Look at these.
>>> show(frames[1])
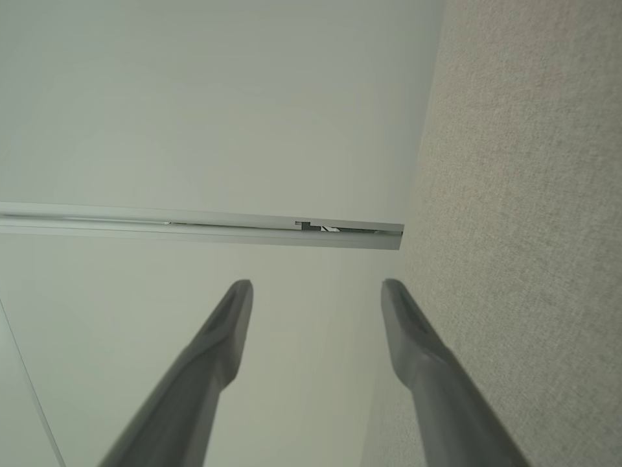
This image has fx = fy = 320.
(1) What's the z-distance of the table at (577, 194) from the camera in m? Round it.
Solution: 0.15 m
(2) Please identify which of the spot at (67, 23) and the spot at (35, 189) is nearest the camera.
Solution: the spot at (67, 23)
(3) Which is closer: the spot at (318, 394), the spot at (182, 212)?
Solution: the spot at (182, 212)
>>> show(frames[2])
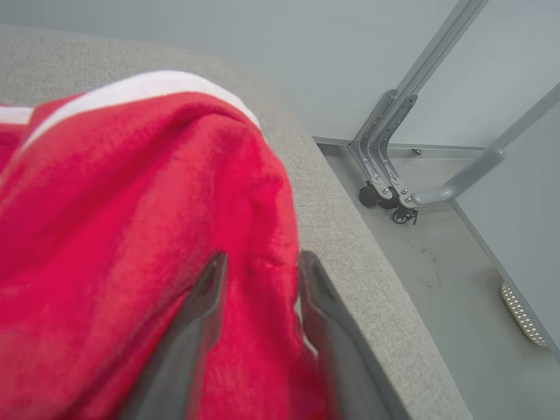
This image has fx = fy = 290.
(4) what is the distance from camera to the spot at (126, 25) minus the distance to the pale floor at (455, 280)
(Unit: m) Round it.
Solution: -0.31 m
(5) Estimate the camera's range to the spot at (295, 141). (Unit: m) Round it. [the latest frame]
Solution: 0.24 m
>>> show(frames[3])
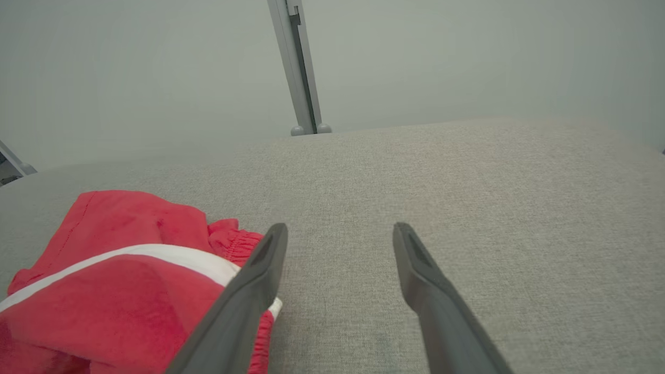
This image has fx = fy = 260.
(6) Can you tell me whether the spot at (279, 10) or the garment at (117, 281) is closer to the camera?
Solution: the garment at (117, 281)
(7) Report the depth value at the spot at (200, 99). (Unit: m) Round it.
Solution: 0.71 m
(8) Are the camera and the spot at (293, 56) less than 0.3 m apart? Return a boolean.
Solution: false
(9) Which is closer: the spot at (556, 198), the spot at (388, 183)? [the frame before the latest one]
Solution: the spot at (556, 198)
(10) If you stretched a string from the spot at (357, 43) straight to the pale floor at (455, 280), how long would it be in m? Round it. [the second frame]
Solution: 0.63 m
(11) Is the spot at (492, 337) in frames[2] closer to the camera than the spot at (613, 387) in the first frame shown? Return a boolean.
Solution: false
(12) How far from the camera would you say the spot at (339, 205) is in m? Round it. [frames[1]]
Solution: 0.74 m
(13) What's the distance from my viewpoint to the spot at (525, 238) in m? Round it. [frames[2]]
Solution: 0.68 m
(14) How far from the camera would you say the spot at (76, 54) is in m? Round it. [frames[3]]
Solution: 0.65 m
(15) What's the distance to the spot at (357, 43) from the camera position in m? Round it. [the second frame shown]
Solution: 0.65 m
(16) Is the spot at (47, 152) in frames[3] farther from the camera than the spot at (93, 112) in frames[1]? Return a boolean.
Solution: true
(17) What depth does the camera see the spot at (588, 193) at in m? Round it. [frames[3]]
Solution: 0.23 m
